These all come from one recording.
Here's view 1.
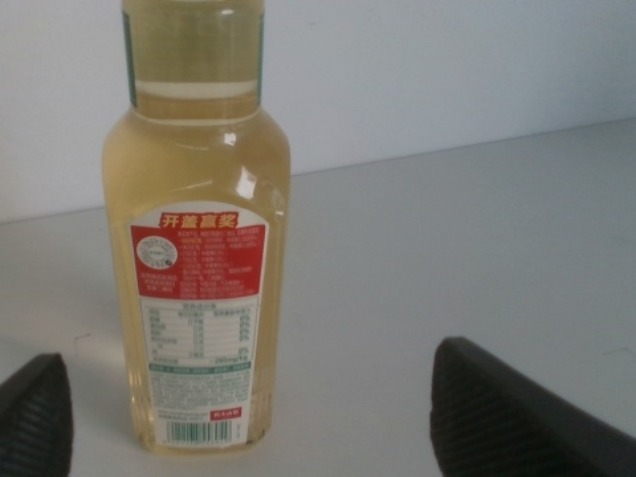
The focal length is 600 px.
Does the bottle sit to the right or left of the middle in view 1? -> left
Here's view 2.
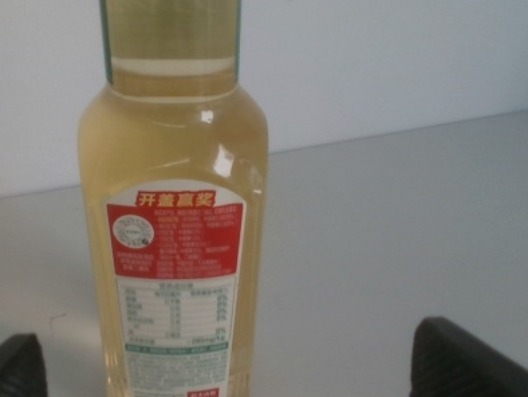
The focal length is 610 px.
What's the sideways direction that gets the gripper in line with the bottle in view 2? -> left
